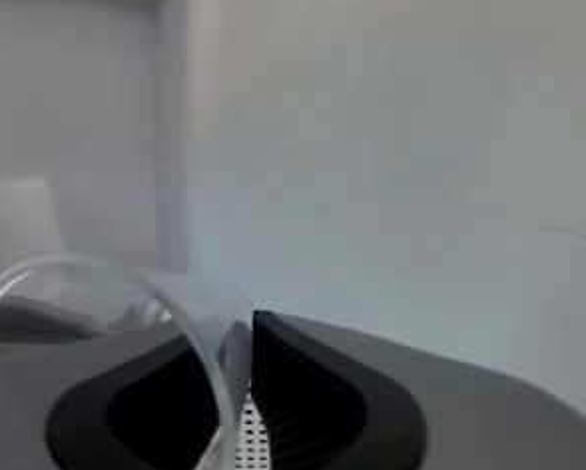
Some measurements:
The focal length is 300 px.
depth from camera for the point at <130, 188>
Somewhere near 60.8 inches.
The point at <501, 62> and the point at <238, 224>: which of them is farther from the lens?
I'd go with the point at <238, 224>.
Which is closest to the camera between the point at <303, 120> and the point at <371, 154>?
The point at <371, 154> is in front.
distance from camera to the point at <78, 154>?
51.7 inches or so.
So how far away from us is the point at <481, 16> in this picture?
I'd estimate 12.3 inches.
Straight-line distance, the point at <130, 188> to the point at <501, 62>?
About 67.7 inches, straight-line.
